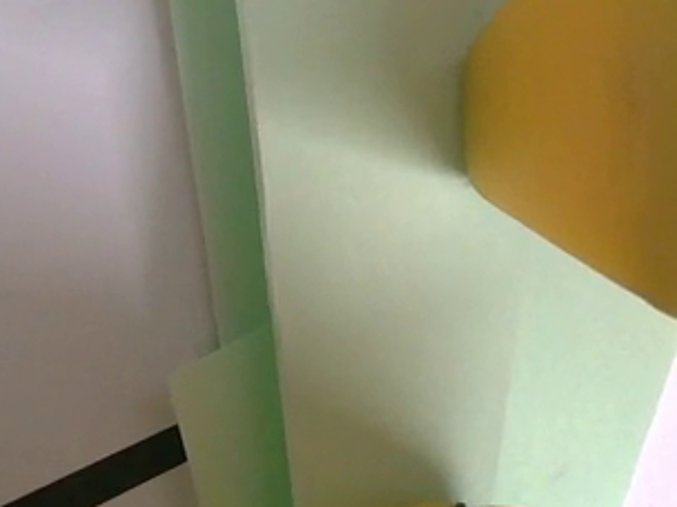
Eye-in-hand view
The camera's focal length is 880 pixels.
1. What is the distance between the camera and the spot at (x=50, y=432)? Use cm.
9
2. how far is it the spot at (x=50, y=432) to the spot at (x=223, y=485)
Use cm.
2
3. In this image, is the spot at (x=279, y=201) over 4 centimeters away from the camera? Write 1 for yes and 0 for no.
1
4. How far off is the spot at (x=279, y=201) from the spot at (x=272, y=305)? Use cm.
1
